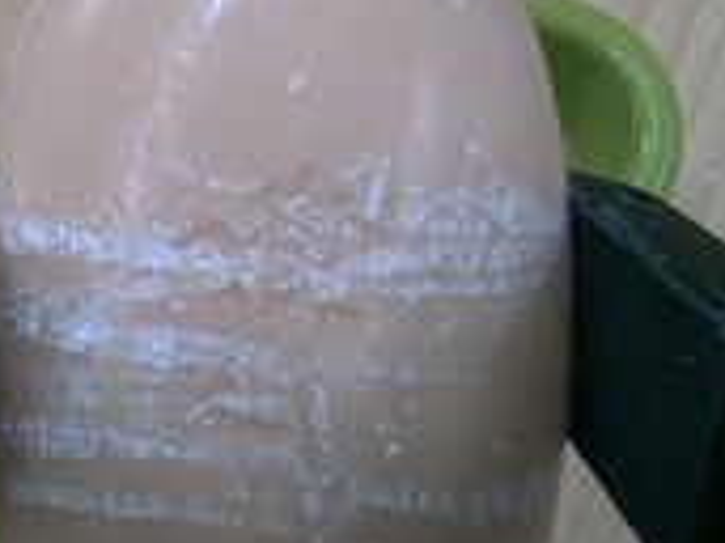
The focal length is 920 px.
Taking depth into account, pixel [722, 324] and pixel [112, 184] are 5 cm apart.
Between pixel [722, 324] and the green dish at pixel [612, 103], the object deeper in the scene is the green dish at pixel [612, 103].
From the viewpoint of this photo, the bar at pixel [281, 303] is 7 cm away.
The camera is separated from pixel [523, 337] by 8 cm.
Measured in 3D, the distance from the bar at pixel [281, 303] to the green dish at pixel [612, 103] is 9 cm.
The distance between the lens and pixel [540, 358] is 8 cm.
